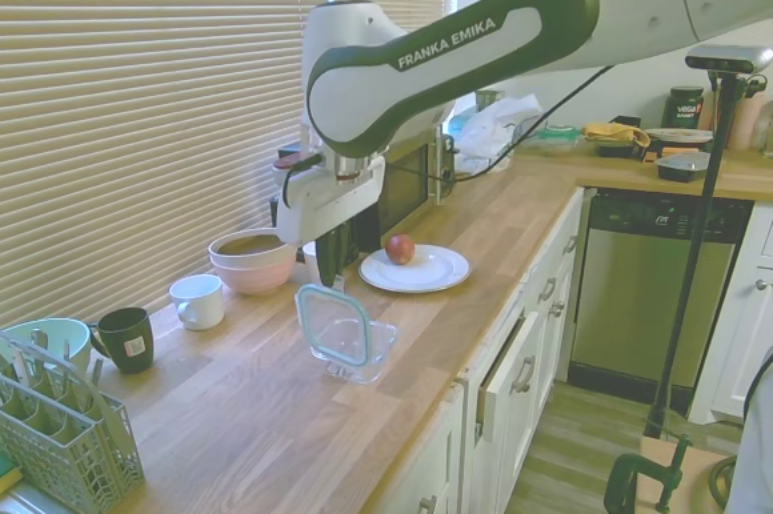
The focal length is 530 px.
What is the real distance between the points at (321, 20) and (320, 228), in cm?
22.7
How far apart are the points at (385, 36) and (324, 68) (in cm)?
11.0
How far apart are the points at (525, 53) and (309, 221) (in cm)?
30.4
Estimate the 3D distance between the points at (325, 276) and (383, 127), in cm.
30.3
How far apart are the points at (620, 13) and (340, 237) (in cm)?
41.3
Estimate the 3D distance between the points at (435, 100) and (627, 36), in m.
0.144
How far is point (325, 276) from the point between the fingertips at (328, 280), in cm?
1.4
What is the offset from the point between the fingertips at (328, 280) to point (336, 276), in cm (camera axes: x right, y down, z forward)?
1.1, -0.6, -0.9
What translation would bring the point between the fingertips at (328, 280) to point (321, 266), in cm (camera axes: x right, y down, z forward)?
-0.9, -1.8, -1.9
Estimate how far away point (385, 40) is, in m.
0.541
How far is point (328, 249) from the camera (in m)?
0.699
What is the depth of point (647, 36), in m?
0.384
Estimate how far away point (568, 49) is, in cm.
38.7
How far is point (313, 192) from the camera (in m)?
0.605
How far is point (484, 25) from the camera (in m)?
0.395
